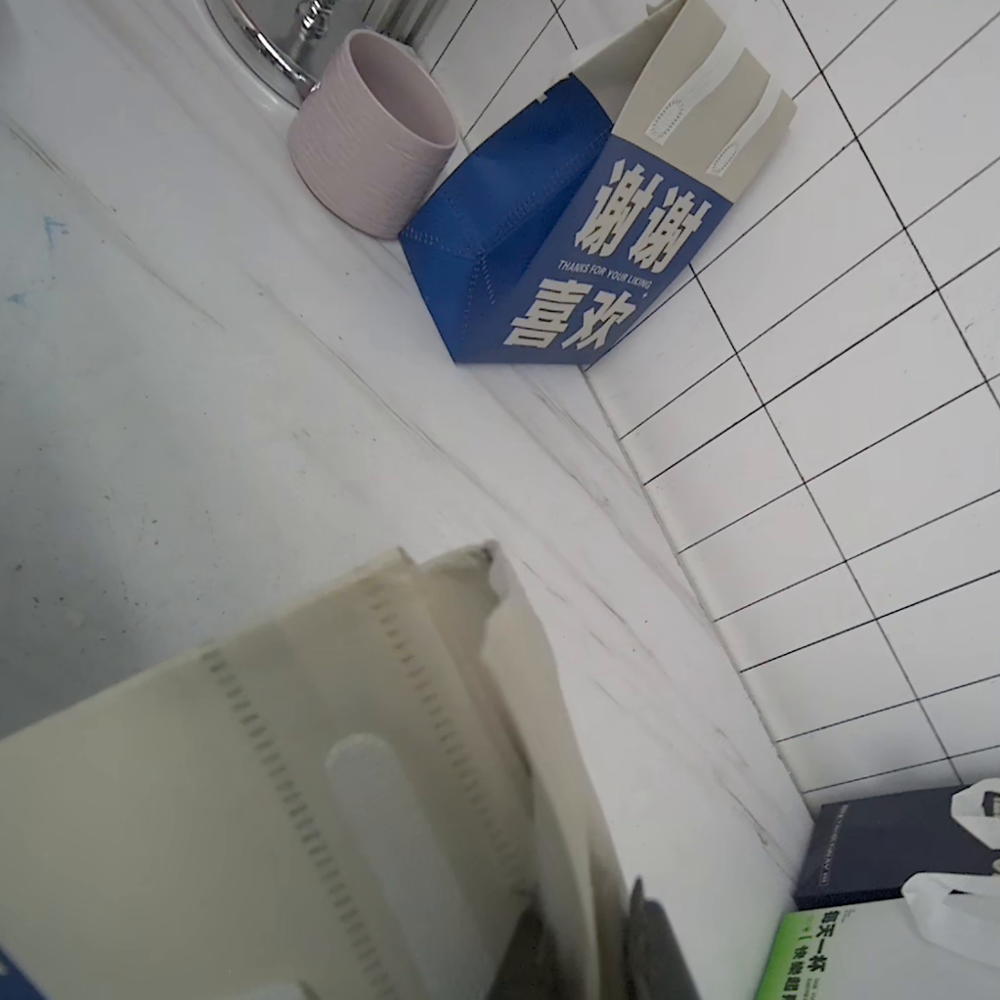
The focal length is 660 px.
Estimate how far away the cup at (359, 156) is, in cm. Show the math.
Physical size ≈ 12.5 cm
Endpoints: (326, 207), (420, 65)
Size in pixels = √((420 - 326)² + (207 - 65)²) = 170 px
Distance = focal length × physical size / size in pixels = 660 × 12.5 / 170 = 48.5 cm
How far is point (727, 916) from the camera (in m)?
0.515
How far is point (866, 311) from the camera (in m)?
0.551
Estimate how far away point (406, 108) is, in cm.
50.1
